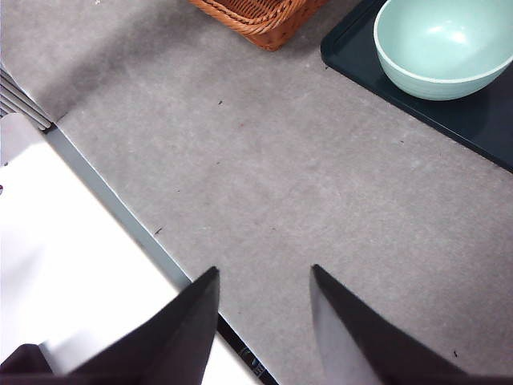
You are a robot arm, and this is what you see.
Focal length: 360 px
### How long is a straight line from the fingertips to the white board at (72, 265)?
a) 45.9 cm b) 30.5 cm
b

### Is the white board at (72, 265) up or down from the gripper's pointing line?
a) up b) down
b

